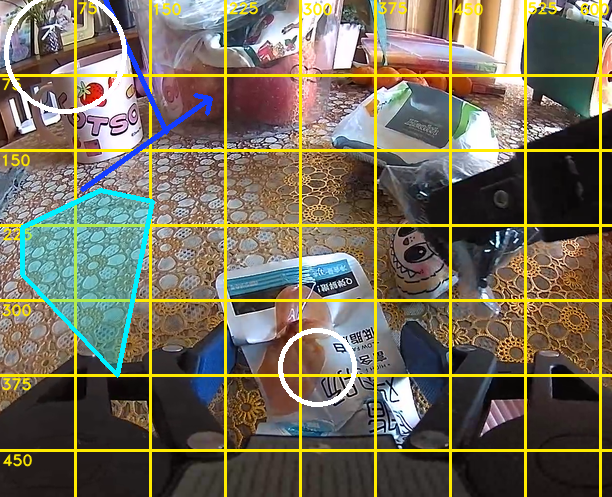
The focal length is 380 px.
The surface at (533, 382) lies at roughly 75 mm from the camera.
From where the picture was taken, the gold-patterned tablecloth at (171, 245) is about 222 mm away.
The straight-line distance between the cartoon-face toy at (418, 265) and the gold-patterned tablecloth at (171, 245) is 143 mm.
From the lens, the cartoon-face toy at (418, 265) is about 173 mm away.
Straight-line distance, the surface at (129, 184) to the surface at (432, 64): 394 mm.
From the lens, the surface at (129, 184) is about 281 mm away.
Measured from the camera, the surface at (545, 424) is 56 mm away.
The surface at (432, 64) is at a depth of 437 mm.
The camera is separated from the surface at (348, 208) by 248 mm.
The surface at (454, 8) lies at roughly 1274 mm from the camera.
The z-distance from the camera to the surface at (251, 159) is 303 mm.
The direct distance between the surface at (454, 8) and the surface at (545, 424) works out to 1698 mm.
